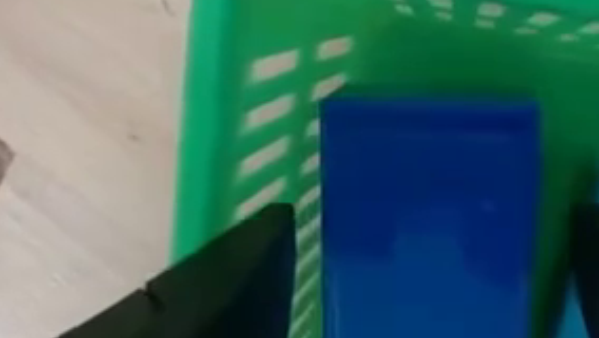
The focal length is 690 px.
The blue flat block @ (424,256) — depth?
Around 4.3 in.
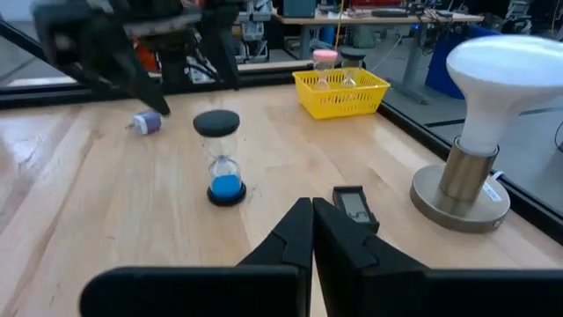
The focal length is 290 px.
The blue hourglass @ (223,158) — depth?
Around 11.7 in.
